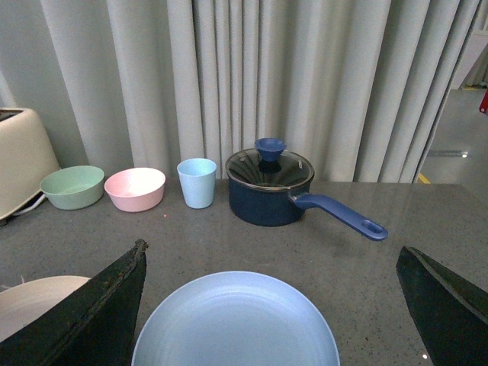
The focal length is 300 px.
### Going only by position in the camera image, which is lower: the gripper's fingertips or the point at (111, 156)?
the gripper's fingertips

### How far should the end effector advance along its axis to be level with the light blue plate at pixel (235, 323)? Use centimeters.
approx. 17.3 cm

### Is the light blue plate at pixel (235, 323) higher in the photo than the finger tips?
no

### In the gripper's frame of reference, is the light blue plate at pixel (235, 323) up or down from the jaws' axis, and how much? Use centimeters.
27.8 cm down

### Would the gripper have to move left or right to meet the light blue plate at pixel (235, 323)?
left

